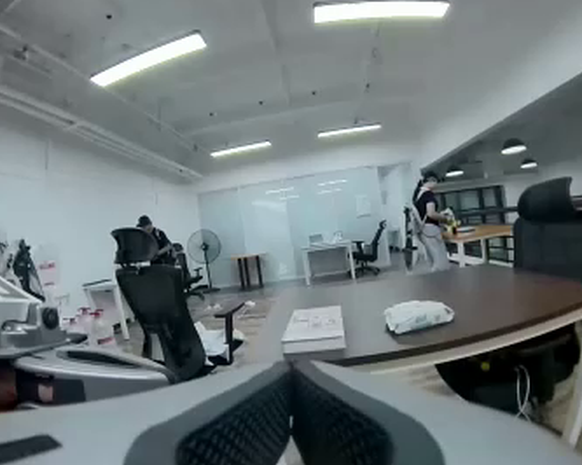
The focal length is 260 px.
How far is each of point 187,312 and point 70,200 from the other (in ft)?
9.754

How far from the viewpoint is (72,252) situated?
280.7 centimetres

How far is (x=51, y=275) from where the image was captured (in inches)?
90.86

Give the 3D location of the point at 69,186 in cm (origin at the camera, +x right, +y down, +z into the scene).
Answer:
(-292.1, -61.4, 286.0)

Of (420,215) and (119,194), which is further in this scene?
(119,194)

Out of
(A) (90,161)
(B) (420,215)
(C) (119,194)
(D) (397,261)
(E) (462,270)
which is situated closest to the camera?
(E) (462,270)

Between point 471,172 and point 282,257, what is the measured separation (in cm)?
499.3

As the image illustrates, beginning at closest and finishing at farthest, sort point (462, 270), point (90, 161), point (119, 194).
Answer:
point (462, 270), point (90, 161), point (119, 194)

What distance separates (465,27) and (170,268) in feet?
14.390

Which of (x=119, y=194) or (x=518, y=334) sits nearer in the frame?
(x=518, y=334)

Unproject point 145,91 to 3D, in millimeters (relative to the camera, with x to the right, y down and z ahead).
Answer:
(-2327, -2259, 3644)

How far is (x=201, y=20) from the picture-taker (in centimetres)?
251.2

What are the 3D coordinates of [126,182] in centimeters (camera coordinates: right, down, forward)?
(-277.9, -84.6, 402.0)

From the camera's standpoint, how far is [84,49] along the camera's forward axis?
2.334 meters

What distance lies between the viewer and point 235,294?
16.565 feet

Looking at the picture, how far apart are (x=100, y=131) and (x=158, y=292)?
2914 millimetres

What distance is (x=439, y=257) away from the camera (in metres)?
2.836

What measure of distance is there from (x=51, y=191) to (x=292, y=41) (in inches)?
145.91

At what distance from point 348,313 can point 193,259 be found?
5.215 metres

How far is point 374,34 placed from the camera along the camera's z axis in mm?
3071

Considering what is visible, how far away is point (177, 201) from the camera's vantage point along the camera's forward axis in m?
5.477

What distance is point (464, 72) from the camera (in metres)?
3.150

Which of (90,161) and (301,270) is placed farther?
(301,270)
